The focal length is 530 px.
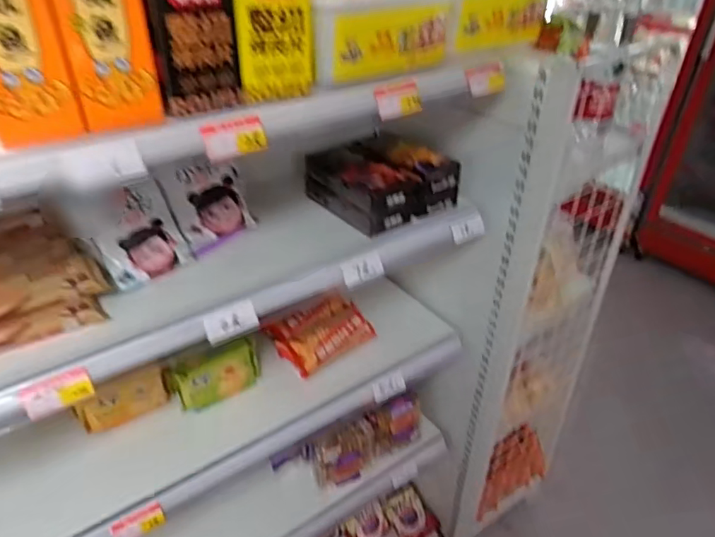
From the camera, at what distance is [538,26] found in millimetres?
839

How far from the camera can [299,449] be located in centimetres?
114.5

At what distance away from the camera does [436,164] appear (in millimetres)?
892

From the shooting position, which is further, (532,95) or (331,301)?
(331,301)

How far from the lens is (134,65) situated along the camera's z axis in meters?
0.513

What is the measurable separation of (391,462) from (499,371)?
328 millimetres

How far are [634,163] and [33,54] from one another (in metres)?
0.981

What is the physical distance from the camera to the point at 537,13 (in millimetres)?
815

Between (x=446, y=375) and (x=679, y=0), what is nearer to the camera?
(x=446, y=375)

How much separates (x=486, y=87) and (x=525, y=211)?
0.225 m

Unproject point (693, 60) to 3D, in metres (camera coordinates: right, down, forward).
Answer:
(1.288, -0.797, 2.044)

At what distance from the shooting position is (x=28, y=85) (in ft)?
1.563

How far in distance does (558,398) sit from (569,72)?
849 mm

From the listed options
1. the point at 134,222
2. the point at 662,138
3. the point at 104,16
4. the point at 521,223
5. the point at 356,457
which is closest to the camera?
the point at 104,16

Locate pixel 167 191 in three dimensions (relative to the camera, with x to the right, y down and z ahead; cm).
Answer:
(-27.7, -11.1, 77.6)

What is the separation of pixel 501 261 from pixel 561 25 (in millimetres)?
385

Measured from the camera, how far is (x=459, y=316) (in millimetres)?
1048

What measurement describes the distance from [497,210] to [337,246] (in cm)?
29.3

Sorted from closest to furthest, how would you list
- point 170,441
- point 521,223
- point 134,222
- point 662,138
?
point 134,222 < point 521,223 < point 170,441 < point 662,138

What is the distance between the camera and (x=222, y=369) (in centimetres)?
90.4

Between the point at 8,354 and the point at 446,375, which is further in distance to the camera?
the point at 446,375

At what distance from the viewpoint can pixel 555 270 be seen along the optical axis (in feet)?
3.441

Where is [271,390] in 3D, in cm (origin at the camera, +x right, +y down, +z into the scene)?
(-16.8, 23.9, 104.4)
